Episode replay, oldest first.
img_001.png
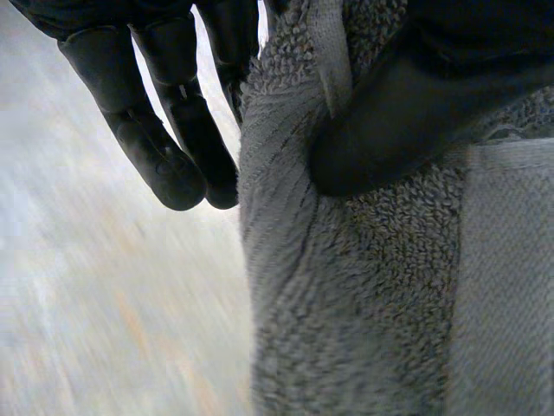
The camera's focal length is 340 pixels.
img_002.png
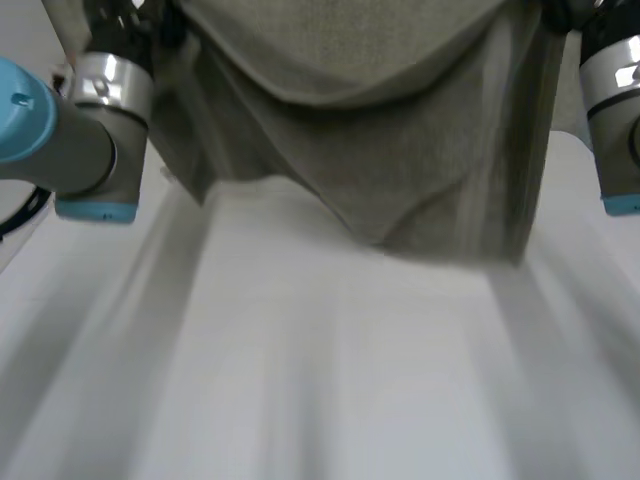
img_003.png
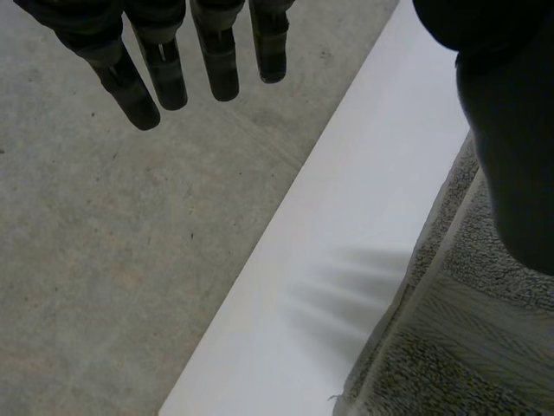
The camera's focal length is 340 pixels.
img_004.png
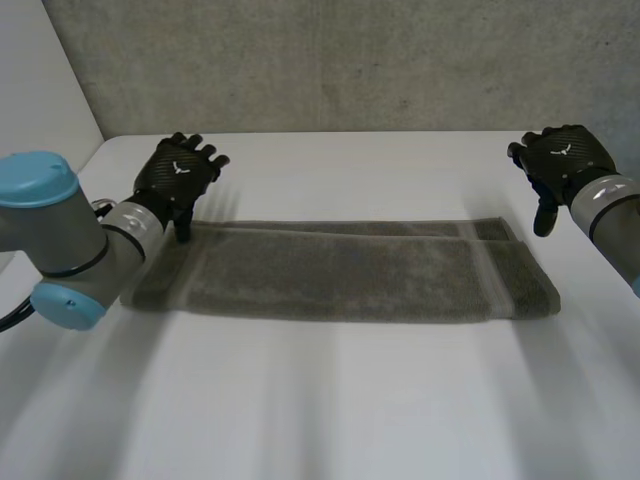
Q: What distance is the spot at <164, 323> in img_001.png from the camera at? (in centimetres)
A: 51.3 centimetres
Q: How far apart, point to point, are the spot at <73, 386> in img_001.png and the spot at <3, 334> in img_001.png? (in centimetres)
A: 15.3 centimetres
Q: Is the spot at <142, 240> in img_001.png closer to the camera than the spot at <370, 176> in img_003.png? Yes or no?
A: no
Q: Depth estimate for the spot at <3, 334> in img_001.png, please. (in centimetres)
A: 52.5 centimetres
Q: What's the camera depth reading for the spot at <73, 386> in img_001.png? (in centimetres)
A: 48.1 centimetres
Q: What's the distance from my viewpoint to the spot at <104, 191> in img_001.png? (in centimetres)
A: 64.5 centimetres
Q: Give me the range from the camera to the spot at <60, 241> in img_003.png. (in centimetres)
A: 47.1 centimetres
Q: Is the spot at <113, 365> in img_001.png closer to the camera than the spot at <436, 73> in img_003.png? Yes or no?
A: no
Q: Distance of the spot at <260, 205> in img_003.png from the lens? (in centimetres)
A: 58.7 centimetres
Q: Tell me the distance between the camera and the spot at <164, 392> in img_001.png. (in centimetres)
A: 46.7 centimetres
